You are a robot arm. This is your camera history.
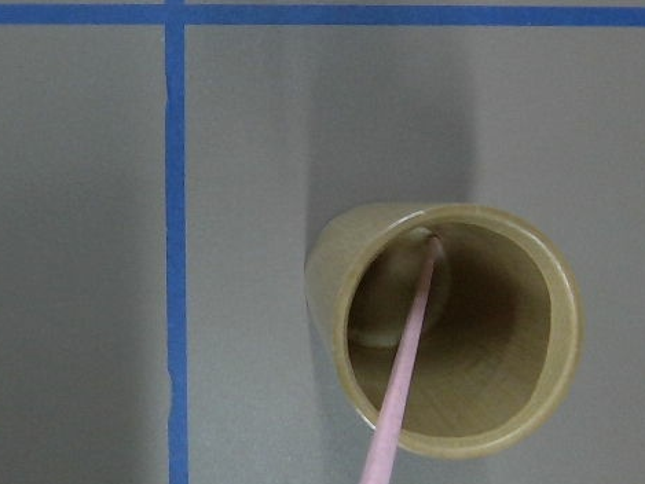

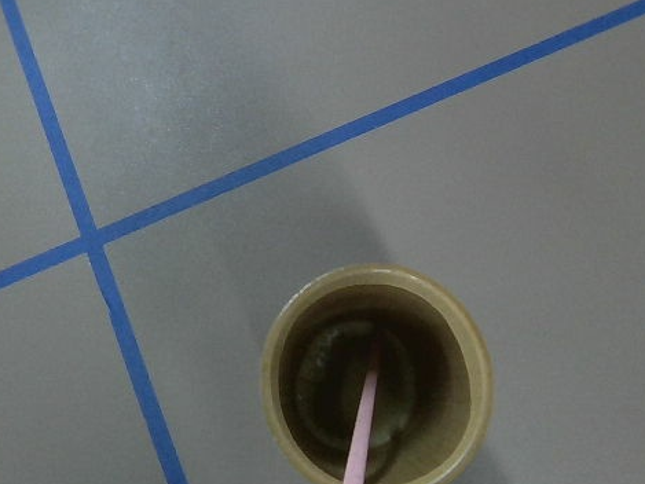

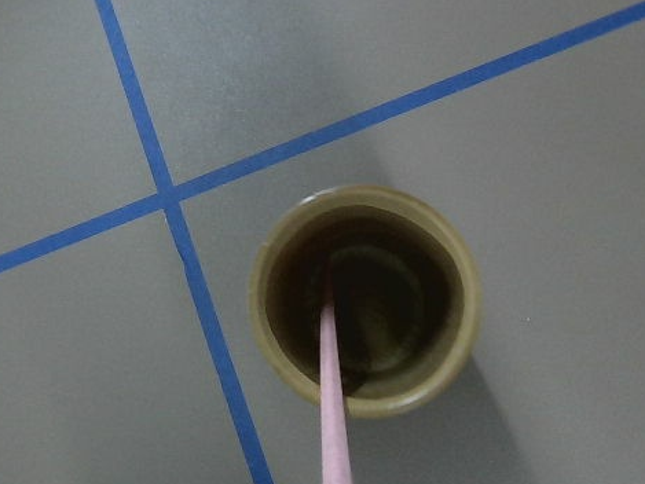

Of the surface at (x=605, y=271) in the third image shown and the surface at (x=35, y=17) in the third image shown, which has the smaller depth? surface at (x=605, y=271) in the third image shown
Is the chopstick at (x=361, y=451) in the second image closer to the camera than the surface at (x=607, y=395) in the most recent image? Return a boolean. True
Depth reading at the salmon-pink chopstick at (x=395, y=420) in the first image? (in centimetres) 20.0
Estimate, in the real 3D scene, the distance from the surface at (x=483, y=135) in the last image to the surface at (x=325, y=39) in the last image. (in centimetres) 11.1
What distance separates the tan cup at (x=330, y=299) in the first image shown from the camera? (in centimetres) 21.2
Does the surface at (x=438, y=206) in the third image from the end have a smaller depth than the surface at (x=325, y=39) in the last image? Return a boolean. True
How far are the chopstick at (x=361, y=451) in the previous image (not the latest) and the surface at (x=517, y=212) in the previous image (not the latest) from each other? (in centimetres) 19.1
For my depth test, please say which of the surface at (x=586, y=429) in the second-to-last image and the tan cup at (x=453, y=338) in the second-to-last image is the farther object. surface at (x=586, y=429) in the second-to-last image
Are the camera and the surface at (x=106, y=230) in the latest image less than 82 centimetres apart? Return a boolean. True
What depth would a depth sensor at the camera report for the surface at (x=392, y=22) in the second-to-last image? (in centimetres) 39.5
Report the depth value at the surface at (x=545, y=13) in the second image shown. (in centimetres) 39.5
